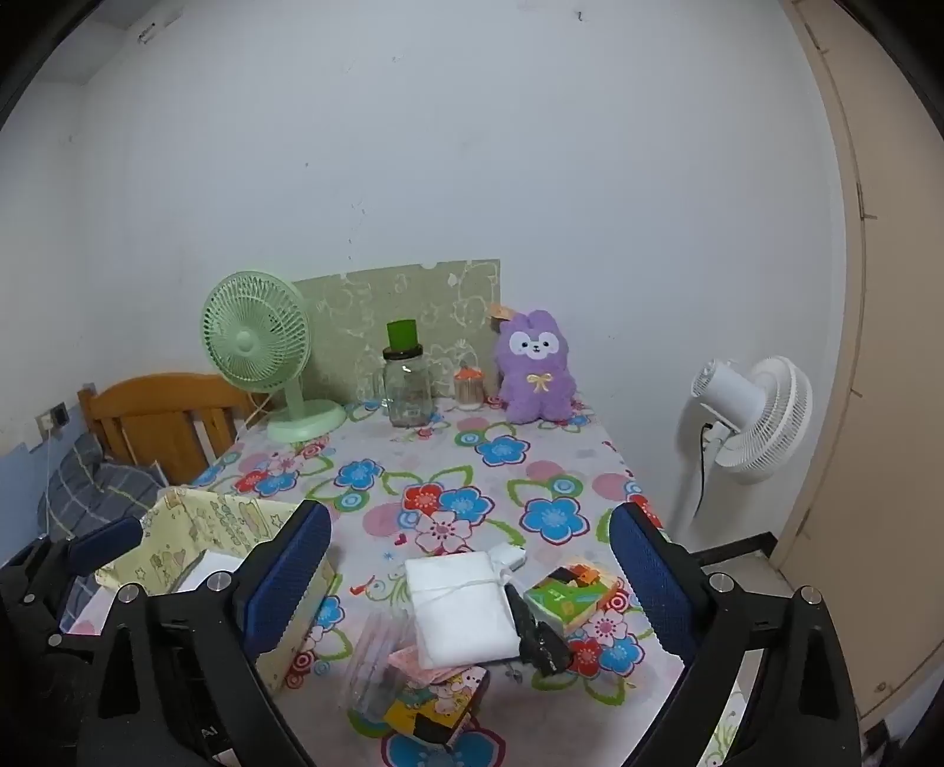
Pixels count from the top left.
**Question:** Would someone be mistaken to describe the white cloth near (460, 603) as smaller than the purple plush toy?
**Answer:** no

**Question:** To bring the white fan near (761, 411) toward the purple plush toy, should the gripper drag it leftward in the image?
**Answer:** yes

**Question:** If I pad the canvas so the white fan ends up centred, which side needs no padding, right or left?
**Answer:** left

